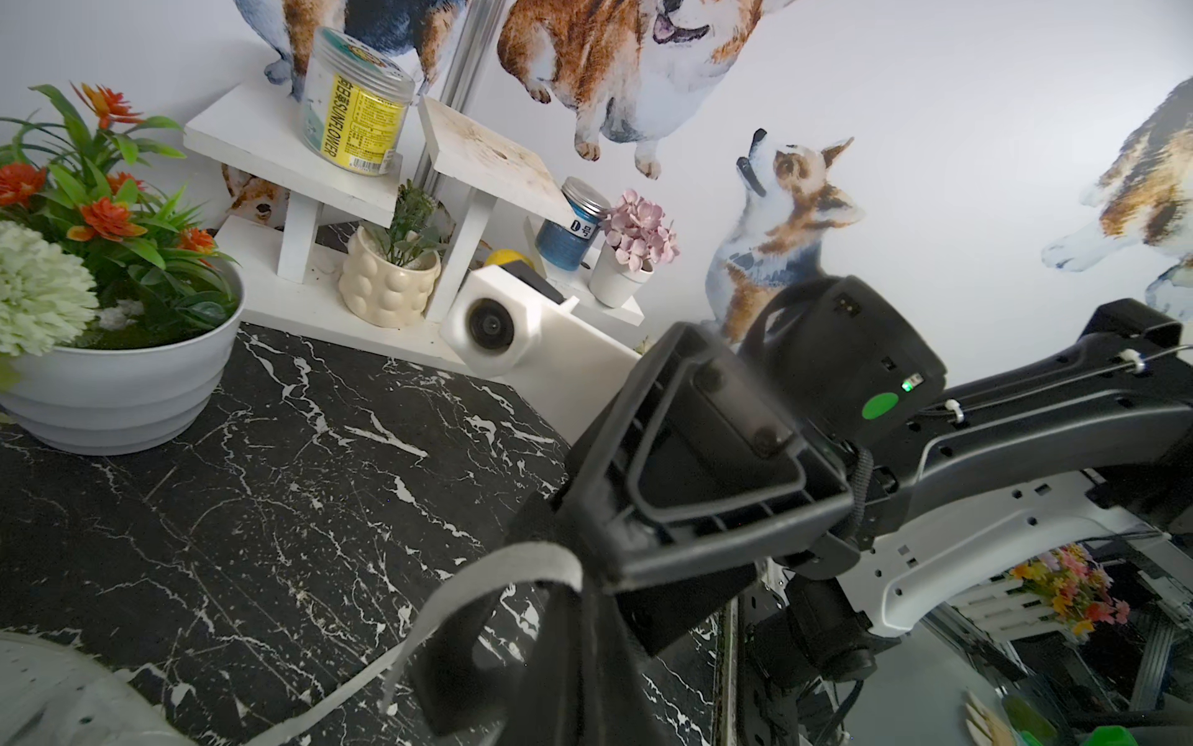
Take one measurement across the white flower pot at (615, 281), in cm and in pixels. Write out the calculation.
Real size: about 5.7 cm
Edges: (593, 269), (636, 291)
Size in pixels = sqrt((636 - 593)^2 + (291 - 269)^2) = 48 px
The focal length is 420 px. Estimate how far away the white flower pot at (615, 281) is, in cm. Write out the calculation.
Depth = focal length * real size / size in pixels = 420 * 5.7 / 48 = 49.9 cm
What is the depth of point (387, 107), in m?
0.380
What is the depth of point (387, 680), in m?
0.287
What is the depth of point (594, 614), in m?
0.078
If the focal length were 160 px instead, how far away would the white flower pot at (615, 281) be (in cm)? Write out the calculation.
Depth = focal length * real size / size in pixels = 160 * 5.7 / 48 = 19.0 cm
